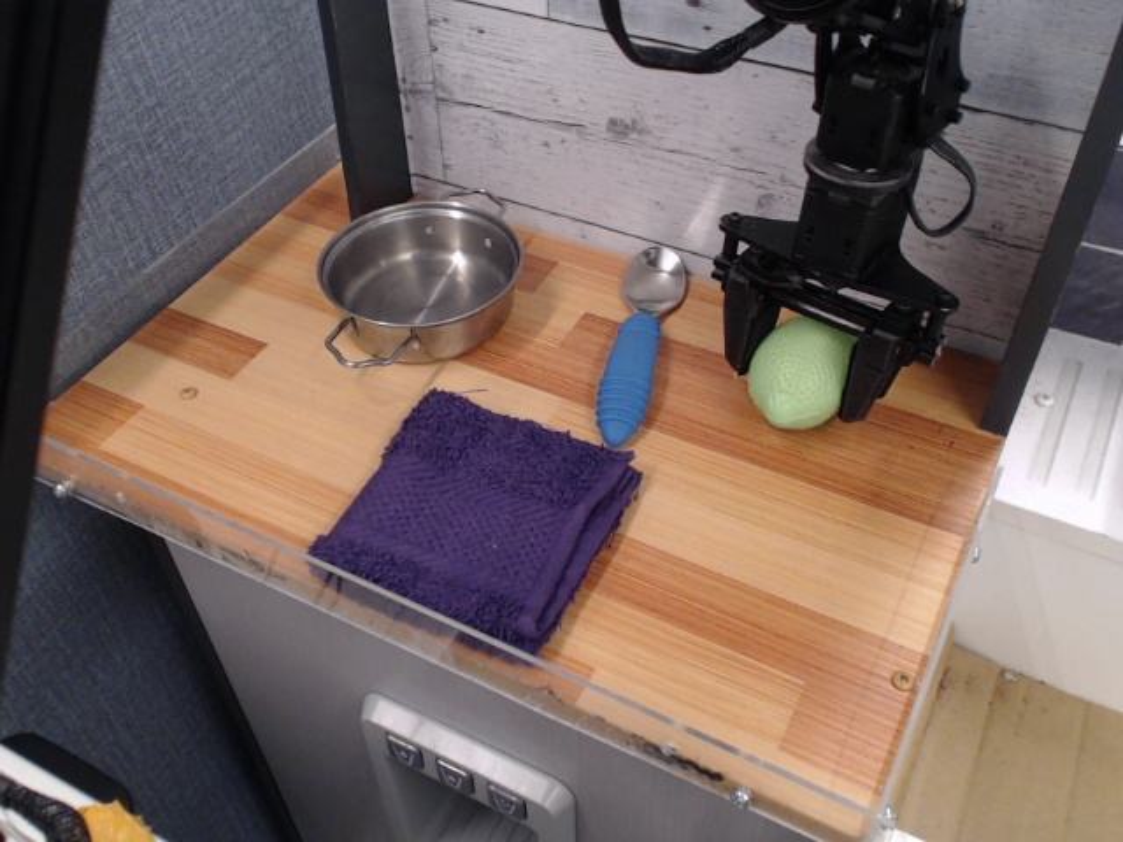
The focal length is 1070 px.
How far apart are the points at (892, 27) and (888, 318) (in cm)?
12.9
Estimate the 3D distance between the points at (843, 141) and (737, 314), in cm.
9.3
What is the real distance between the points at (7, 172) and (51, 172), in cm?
0.6
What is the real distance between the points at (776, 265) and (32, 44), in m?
0.363
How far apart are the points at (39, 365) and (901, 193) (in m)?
0.347
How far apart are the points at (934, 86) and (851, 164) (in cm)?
3.9
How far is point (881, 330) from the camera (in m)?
0.421
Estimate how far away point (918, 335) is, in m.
0.424
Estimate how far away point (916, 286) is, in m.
0.418
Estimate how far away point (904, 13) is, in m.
0.330
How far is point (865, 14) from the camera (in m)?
0.327
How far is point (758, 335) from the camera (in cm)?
47.6
